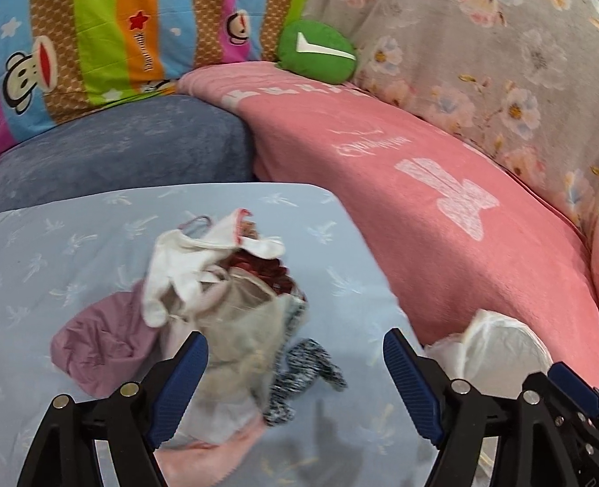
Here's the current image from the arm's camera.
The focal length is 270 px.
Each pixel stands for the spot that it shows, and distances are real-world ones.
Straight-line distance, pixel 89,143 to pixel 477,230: 84.9cm.
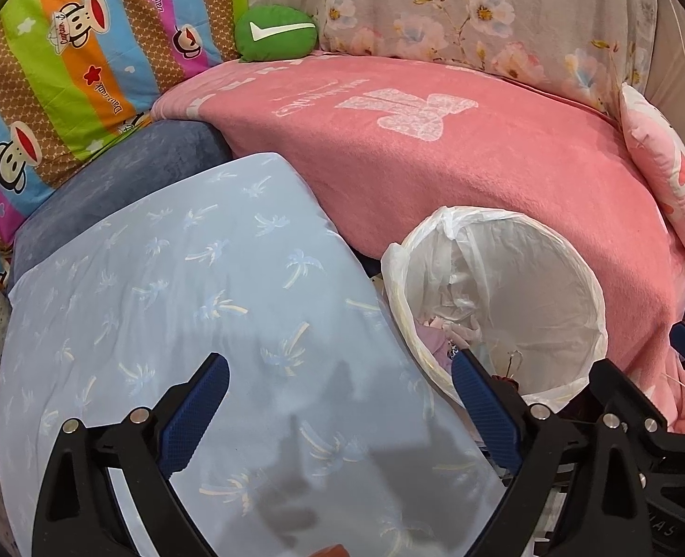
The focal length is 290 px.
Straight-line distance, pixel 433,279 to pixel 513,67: 80.9cm.
